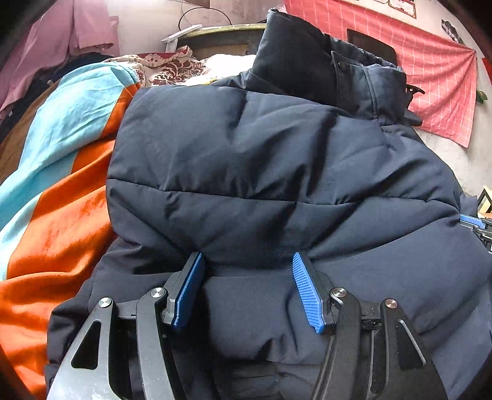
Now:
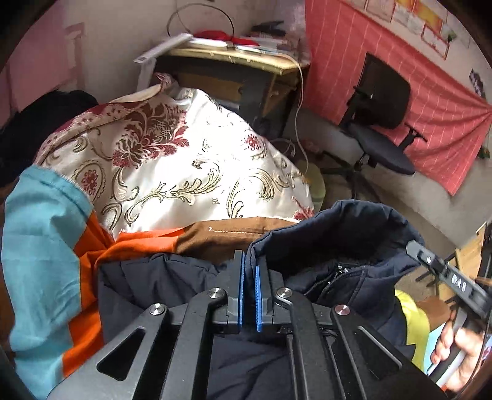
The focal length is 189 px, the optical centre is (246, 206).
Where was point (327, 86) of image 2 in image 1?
hidden
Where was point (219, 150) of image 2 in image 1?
[238, 70]
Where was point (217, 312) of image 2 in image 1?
on the gripper
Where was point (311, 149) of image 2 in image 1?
hidden
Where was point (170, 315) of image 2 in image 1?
on the gripper
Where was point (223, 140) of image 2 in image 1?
[239, 66]
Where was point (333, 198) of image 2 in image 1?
hidden
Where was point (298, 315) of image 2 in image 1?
on the gripper
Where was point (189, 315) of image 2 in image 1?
on the gripper
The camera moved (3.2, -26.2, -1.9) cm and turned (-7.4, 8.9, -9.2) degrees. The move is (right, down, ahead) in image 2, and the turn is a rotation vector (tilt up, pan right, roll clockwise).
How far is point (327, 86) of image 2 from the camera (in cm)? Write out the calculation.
Same point in image 1: hidden, so can't triangulate
Depth ≈ 106.1 cm
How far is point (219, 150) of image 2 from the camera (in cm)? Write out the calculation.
Same point in image 1: (238, 70)
Lens distortion: too large to triangulate
Depth ≈ 32.6 cm
